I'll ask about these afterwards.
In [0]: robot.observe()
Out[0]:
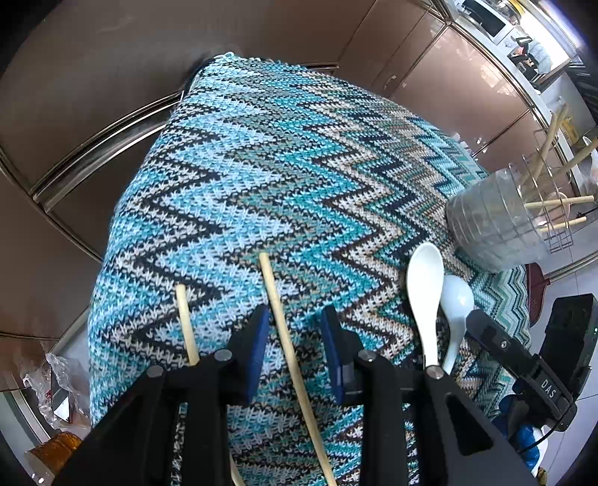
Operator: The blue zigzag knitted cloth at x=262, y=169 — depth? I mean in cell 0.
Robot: 6 inches
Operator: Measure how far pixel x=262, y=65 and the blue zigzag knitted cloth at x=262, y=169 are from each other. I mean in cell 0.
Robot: 7 inches
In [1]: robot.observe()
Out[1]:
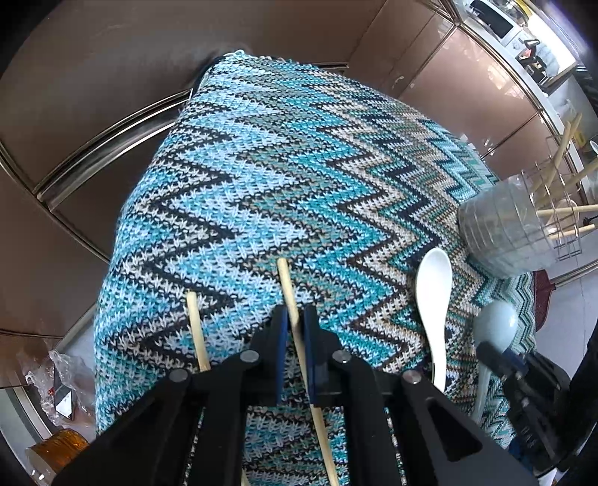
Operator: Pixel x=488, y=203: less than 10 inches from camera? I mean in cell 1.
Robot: Yes
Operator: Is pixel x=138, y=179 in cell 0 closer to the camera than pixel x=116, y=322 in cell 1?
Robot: No
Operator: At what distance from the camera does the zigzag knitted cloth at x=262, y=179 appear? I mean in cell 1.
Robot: 6 inches
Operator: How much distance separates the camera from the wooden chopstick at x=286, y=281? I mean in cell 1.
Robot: 5 inches
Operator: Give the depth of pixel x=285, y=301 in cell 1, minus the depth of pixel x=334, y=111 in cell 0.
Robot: -3 inches
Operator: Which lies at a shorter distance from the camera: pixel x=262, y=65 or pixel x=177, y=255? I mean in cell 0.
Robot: Pixel x=177, y=255
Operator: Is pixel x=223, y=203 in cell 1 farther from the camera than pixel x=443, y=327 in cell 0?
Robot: No
